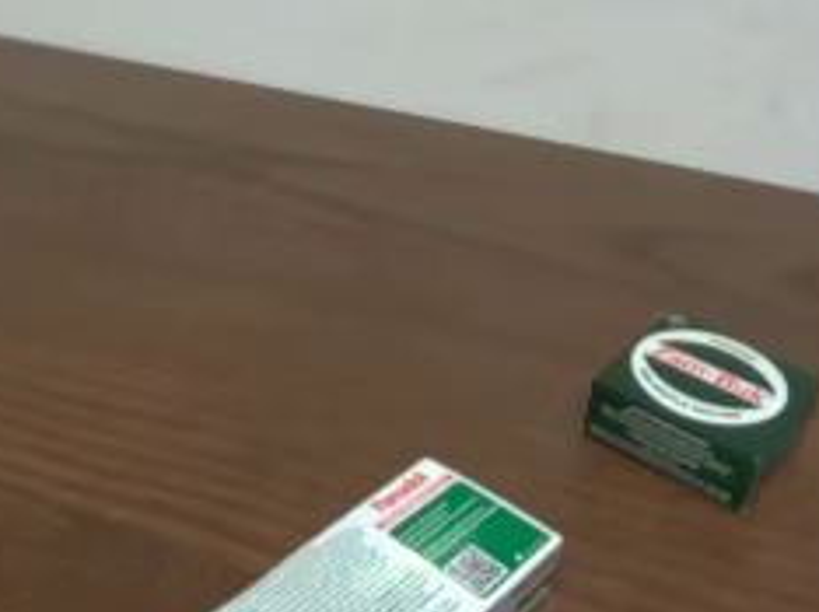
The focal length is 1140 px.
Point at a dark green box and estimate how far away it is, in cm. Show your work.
Pixel: (701, 407)
Endpoints: (614, 360), (789, 449)
Size in pixels = sqrt((789 - 614)**2 + (449 - 360)**2) = 196 px
Real size ~ 6.6 cm
Depth = focal length * real size / size in pixels = 1140 * 6.6 / 196 = 38.4 cm
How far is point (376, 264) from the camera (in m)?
0.49
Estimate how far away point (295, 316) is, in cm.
45.0
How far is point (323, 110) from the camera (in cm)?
62.3
